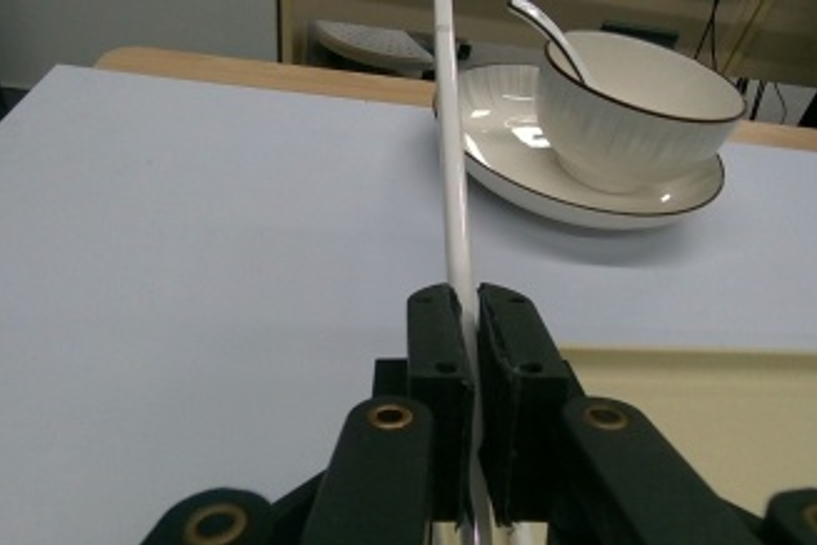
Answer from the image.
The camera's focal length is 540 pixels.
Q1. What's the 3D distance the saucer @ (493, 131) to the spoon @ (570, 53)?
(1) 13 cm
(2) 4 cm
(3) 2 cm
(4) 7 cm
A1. 4

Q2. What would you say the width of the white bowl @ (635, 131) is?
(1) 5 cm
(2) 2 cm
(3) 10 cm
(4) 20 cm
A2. 3

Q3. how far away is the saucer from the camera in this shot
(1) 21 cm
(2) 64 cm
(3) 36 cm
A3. 3

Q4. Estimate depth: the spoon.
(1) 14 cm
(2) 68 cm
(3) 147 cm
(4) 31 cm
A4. 4

